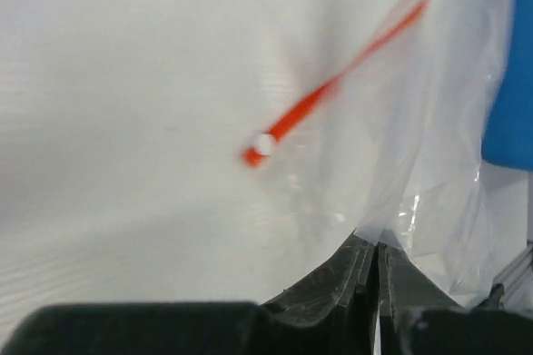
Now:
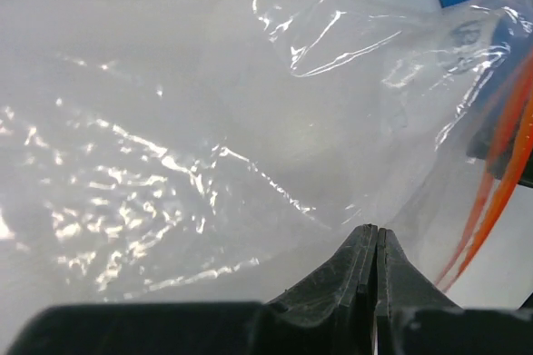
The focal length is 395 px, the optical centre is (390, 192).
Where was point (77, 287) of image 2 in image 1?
[152, 187]
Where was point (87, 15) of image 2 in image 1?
out of view
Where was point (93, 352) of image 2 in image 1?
on the gripper
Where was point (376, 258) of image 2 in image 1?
on the gripper
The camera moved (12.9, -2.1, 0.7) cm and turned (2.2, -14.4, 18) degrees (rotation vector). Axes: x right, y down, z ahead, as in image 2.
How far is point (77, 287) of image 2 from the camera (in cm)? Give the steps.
In image 1: (152, 187)
Lens distortion: small
With the camera's turn undone = (152, 187) rotated by (-2.2, 14.4, -18) degrees = (281, 254)
Parallax in x = 281 − 77 = 204 px
Pixels from centre = 281 − 390 = -109 px
Depth = (focal length × move right − pixels from centre × move ahead) / parallax = (395 × 12.9 − (-109) × 0.7) / 204 = (5095.5 − (-76.3)) / 204 = 5171.8 / 204 = 25.4 cm
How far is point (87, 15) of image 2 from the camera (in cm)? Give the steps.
In image 1: out of view, so can't triangulate
Depth by eye ≈ 27.5 cm
